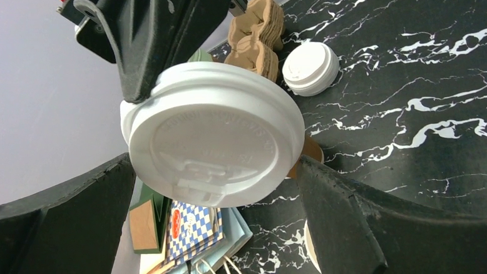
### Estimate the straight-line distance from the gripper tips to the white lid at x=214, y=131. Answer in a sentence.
I estimate 1.5 inches.

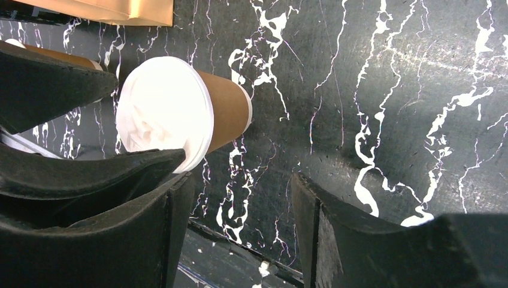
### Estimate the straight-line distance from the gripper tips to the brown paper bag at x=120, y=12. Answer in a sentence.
I estimate 8.3 inches.

